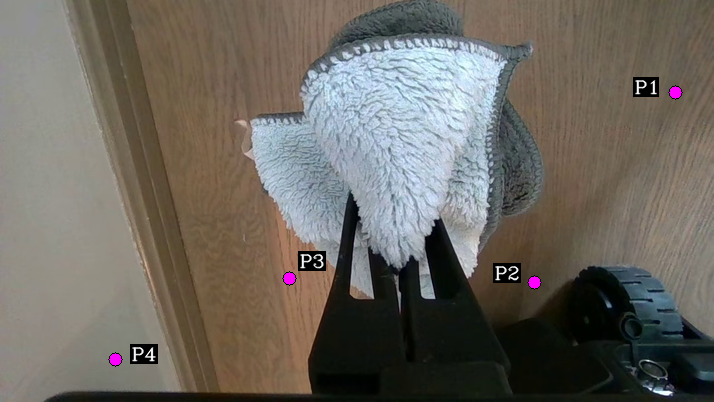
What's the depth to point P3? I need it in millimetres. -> 558 mm.
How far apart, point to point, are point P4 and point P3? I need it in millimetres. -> 238 mm.
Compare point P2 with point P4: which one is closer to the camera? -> Point P4.
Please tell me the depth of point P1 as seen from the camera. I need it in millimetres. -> 427 mm.
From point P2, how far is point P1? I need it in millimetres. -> 297 mm.
